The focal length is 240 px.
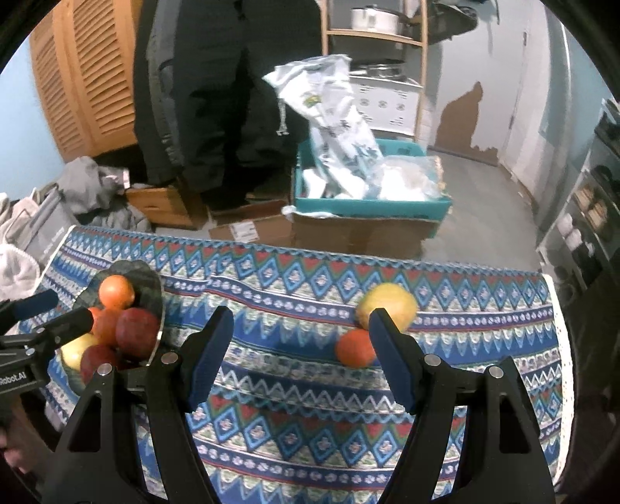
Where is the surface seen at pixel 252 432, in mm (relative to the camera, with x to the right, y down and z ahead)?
(-52, 199, 203)

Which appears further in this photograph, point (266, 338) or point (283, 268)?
point (283, 268)

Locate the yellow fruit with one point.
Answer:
(388, 304)

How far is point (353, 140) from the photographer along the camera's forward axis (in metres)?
0.53

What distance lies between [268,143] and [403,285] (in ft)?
1.53

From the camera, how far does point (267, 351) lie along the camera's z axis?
268 mm

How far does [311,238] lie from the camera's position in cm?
55.7

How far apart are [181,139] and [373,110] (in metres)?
0.53

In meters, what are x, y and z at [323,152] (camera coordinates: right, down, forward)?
(0.053, -0.221, 0.507)

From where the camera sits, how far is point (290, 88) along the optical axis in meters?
0.40

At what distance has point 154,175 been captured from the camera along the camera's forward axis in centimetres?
60.0

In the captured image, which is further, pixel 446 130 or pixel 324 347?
pixel 446 130

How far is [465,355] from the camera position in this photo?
0.800ft

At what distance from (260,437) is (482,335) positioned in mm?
320

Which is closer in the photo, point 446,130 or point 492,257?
point 492,257

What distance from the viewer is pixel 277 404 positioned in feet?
0.75

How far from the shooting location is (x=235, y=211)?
2.614 feet

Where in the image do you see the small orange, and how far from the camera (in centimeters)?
(355,348), 23.5 centimeters

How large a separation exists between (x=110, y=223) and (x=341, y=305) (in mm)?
934
